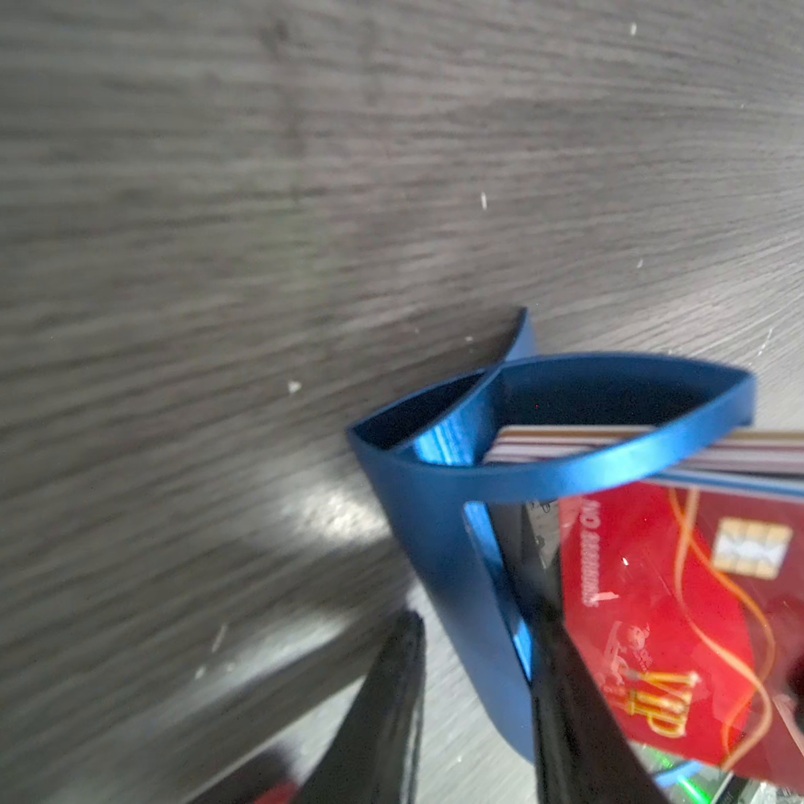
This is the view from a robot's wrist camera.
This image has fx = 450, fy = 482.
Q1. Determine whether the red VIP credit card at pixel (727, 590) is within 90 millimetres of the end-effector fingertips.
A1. yes

